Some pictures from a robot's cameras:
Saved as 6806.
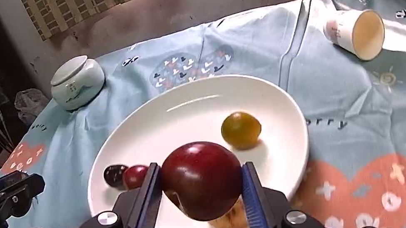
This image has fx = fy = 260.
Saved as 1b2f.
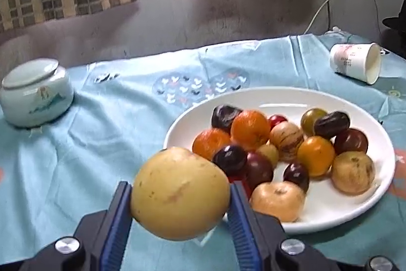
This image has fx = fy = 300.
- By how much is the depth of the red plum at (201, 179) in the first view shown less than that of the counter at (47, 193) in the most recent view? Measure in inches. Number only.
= 8.2
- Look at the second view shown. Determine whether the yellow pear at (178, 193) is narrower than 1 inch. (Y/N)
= N
